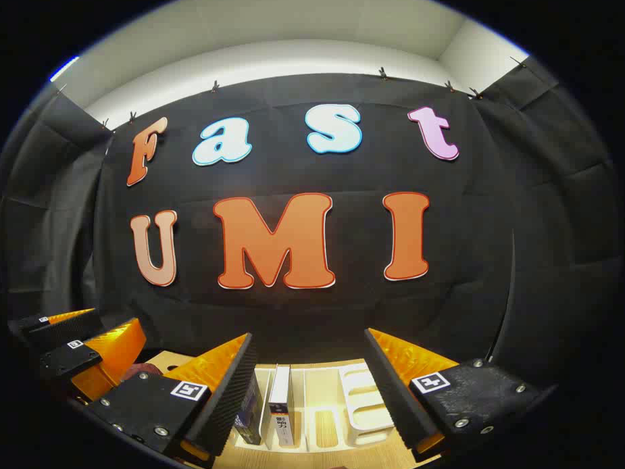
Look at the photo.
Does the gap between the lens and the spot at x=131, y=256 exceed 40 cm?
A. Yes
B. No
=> A.
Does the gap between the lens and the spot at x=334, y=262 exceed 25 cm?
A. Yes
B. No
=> A.
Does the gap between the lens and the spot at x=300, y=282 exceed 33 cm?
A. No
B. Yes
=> B.
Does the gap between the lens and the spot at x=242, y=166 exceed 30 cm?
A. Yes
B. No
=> A.
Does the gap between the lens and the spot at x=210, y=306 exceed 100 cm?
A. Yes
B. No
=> B.
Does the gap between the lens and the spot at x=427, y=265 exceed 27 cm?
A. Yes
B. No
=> A.
